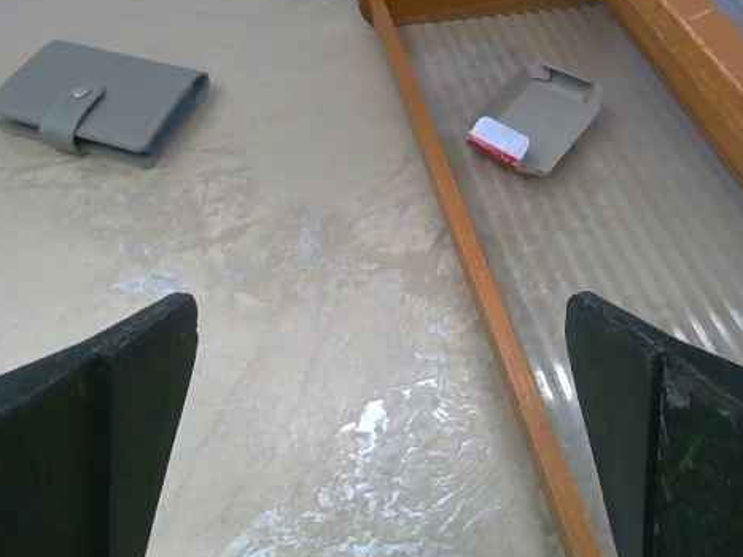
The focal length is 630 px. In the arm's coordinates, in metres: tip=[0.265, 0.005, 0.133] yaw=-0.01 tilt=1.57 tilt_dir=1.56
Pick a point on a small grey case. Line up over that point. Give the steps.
Small grey case: at (532, 121)
Where the gripper would land: (379, 479)
Error right in the picture ≈ 0.088 m
Error up in the picture ≈ 0.197 m
Picture right, in the arm's axes = (cos(yaw), sin(yaw)) = (cos(-0.01), sin(-0.01)) = (1.000, -0.010)
Picture up, in the arm's axes = (-sin(yaw), cos(yaw)) = (0.010, 1.000)
Move = error right · picture right + error up · picture up = 0.088 · (1.000, -0.010) + 0.197 · (0.010, 1.000) = (0.090, 0.196) m
New position = tip + move = (0.265, 0.005) + (0.090, 0.196) = (0.355, 0.201) m
Distance to move = √(0.090² + 0.196²) = 0.216 m
Lined up before moving (within 0.02 m)? 0.216 ≥ 0.02, so no
